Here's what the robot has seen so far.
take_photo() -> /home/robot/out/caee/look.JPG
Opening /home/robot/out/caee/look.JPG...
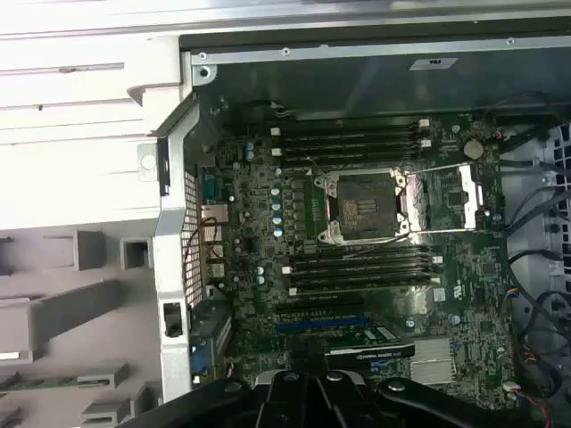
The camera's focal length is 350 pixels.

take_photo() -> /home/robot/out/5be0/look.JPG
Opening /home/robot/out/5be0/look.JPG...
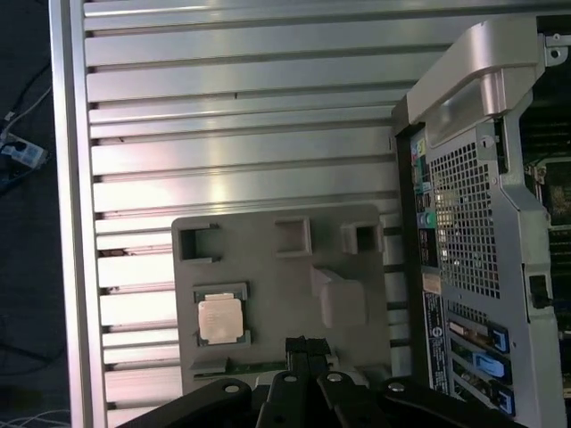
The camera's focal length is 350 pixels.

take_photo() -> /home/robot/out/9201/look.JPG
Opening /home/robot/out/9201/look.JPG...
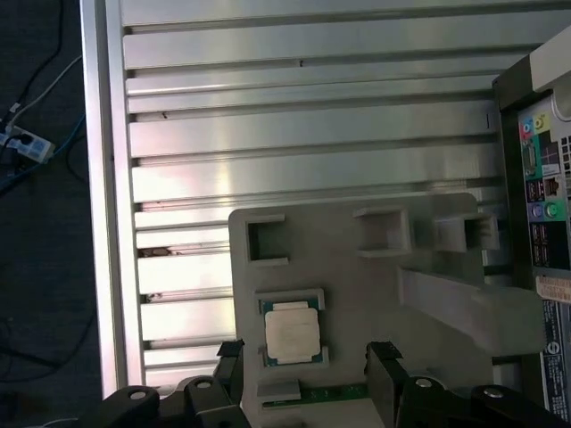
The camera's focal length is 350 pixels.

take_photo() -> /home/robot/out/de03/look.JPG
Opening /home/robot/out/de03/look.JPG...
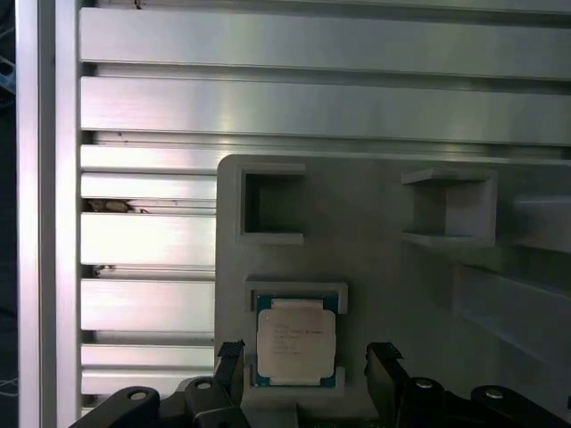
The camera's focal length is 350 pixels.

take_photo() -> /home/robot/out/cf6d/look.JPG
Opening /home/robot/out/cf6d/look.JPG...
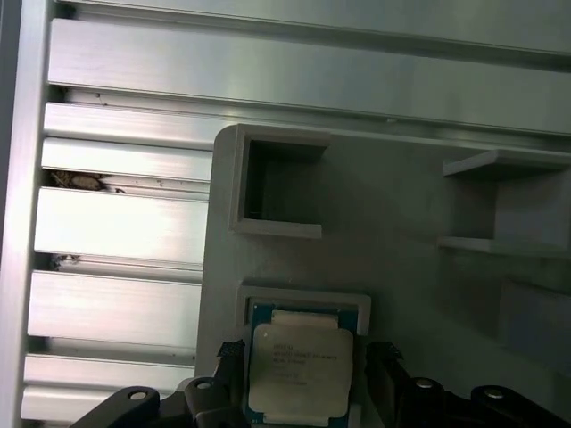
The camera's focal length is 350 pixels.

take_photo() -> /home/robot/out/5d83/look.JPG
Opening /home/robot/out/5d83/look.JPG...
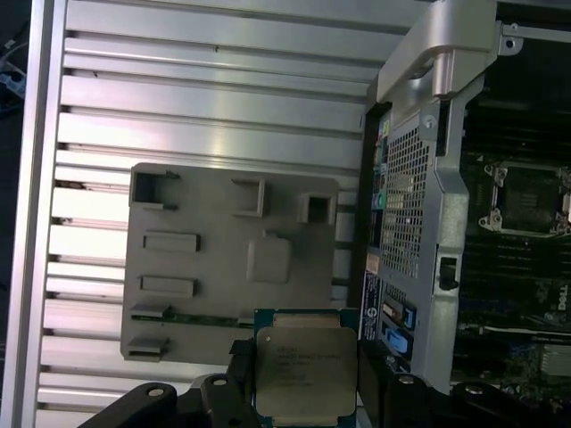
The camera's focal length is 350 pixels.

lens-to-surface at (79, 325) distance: 375 mm
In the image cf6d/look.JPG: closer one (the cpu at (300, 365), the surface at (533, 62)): The cpu at (300, 365)
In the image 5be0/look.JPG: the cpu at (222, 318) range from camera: 349 mm
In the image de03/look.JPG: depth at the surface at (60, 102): 205 mm
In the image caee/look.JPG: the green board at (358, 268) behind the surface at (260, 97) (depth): 64 mm
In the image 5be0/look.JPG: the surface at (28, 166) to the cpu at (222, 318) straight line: 1160 mm
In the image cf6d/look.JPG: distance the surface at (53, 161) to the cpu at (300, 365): 148 mm
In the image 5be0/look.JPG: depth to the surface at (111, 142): 378 mm
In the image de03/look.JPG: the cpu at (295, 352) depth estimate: 194 mm
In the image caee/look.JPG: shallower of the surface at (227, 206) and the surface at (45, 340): The surface at (45, 340)
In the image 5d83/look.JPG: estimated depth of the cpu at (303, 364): 144 mm
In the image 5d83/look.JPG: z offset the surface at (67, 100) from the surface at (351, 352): 225 mm
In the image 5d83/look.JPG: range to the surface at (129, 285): 367 mm
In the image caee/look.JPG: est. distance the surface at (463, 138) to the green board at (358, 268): 176 mm
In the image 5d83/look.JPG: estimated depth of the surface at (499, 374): 370 mm
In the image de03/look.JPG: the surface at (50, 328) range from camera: 211 mm
